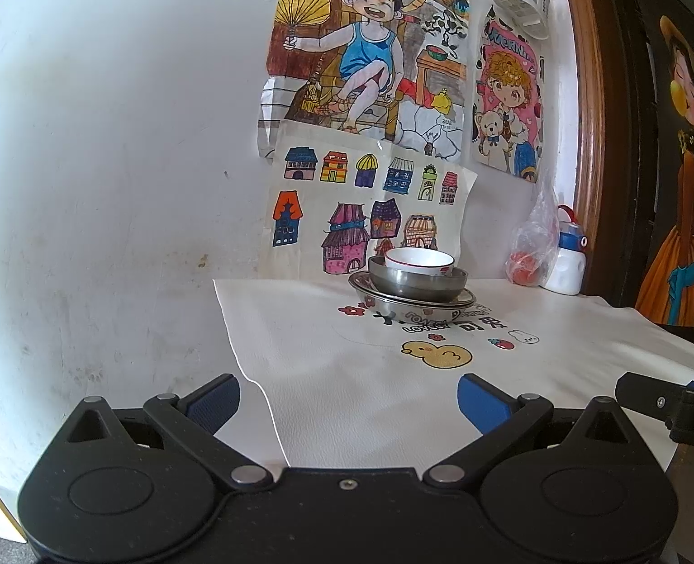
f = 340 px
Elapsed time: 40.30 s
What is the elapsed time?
The elapsed time is 40.30 s.
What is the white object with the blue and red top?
It is a bottle.
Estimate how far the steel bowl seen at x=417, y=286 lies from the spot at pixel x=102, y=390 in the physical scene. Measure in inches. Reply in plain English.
About 19.0 in, straight-line.
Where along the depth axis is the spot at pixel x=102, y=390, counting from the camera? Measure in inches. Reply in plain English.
Depth: 15.8 in.
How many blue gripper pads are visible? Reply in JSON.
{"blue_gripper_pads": 2}
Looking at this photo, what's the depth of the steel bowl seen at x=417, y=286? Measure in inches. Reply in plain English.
The steel bowl seen at x=417, y=286 sits about 14.7 in away.
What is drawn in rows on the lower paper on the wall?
Small colorful houses
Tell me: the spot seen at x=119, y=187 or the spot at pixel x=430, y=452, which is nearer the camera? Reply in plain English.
The spot at pixel x=430, y=452.
